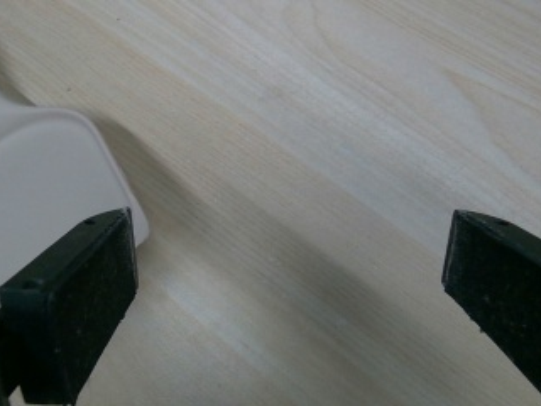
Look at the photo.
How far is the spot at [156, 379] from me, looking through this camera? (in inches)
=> roughly 6.1 in
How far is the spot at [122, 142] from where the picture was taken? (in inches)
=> roughly 6.7 in
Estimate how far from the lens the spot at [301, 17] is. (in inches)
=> roughly 6.7 in
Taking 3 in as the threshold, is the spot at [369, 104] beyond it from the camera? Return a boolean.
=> true
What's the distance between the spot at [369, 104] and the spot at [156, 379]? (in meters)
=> roughly 0.150 m
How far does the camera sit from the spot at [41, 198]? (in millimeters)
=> roughly 171 mm
